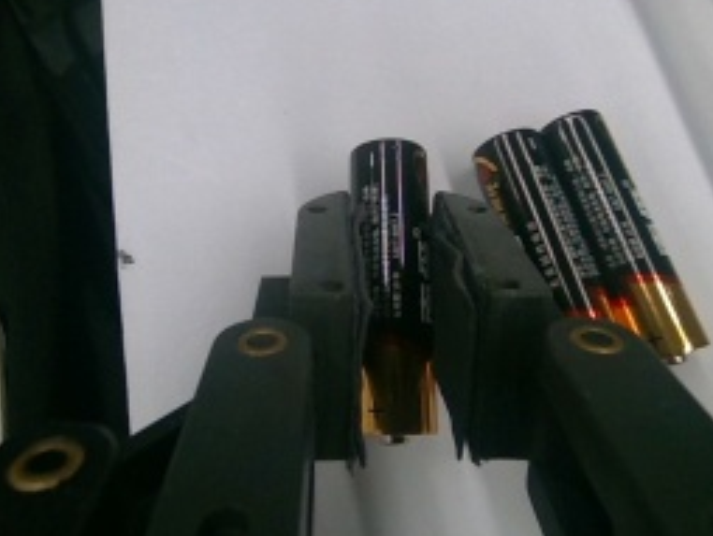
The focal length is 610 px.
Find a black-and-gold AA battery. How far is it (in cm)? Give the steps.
Position in the image: (652, 307)
Opposite edges: (562, 119), (676, 360)
Size in the image = sqrt((676 - 562)^2 + (360 - 119)^2) = 267 px
Real size ≈ 4.9 cm
Depth = focal length * real size / size in the image = 610 * 4.9 / 267 = 11.2 cm
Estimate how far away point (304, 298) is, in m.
0.074
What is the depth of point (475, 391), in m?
0.077
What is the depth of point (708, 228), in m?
0.127
